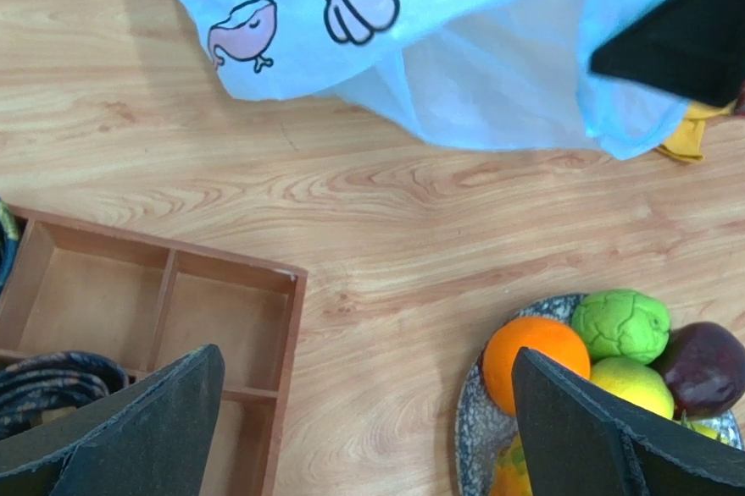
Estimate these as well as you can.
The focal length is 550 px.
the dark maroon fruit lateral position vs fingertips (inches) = right 10
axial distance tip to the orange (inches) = 6
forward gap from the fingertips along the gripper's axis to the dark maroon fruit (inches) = 6
